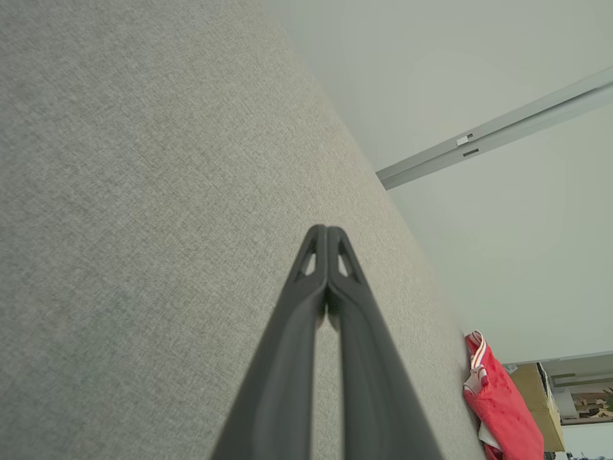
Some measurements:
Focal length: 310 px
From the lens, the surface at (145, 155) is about 6.3 in away.
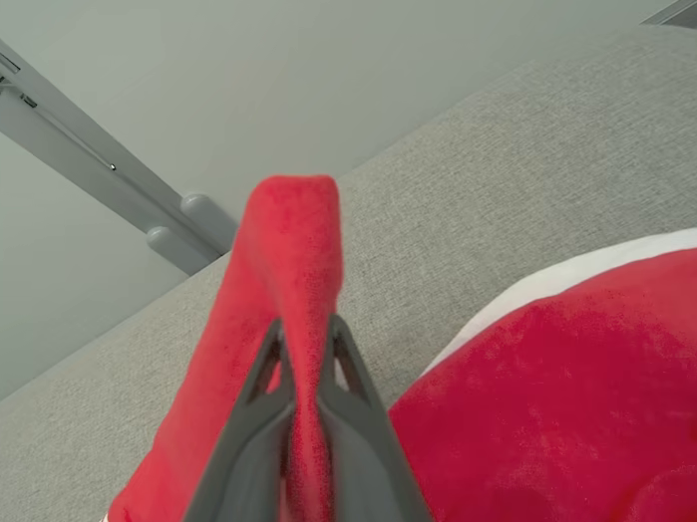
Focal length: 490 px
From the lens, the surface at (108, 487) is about 8.9 in away.
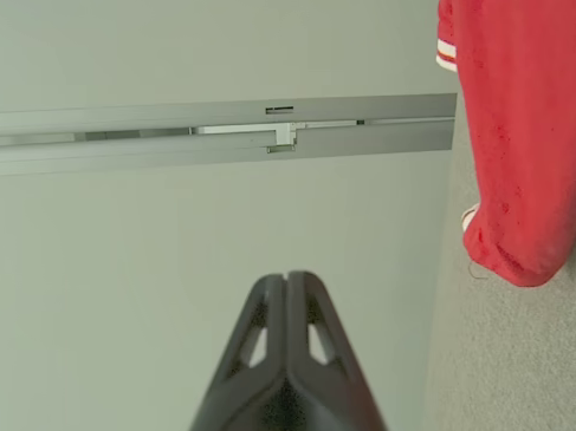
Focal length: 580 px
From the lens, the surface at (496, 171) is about 8.4 in away.
